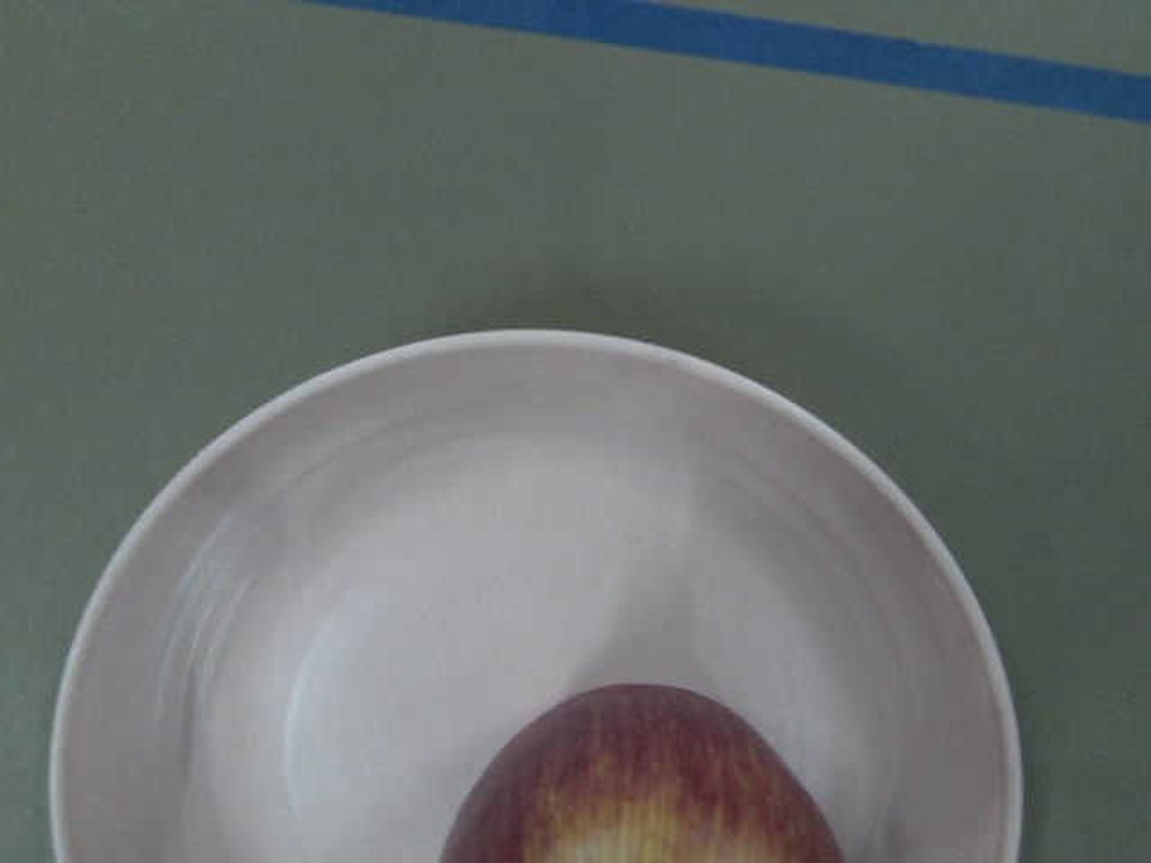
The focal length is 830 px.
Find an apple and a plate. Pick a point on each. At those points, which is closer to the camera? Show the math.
Apple: pixel (633, 772), depth ≈ 14.1 cm
Plate: pixel (473, 529), depth ≈ 18.8 cm
Depths: 14.1 < 18.8
Answer: apple
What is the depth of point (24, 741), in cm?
20.2
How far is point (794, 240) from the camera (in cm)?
18.5
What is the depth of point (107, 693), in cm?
17.8
